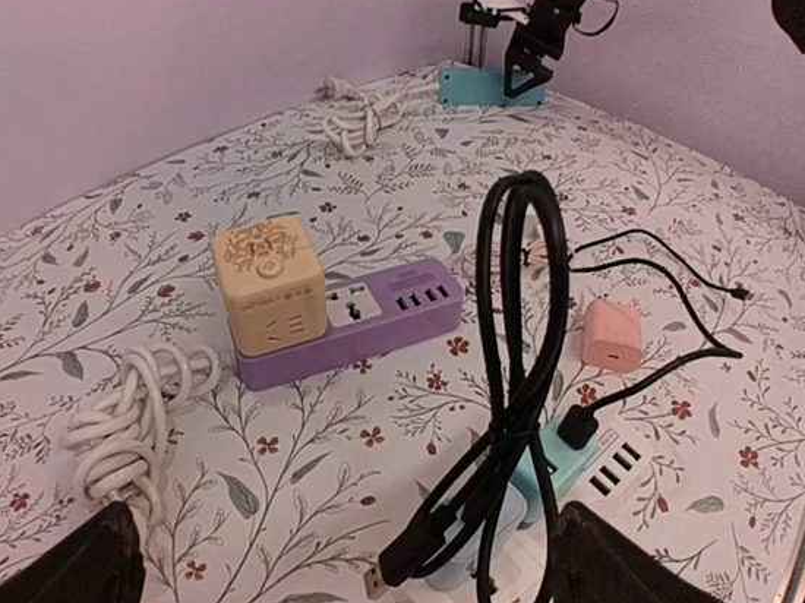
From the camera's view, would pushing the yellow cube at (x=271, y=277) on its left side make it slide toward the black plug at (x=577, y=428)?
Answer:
Yes.
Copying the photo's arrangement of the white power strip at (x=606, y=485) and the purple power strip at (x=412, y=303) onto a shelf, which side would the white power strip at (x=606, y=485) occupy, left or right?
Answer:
Right.
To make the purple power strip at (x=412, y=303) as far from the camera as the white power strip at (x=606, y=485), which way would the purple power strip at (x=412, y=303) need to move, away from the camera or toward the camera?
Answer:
Toward the camera.
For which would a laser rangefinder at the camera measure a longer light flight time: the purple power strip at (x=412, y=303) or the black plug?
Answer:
The purple power strip.
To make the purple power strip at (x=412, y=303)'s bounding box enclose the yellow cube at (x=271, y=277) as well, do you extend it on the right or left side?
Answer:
Left.
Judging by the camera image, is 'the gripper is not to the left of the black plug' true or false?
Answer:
False.
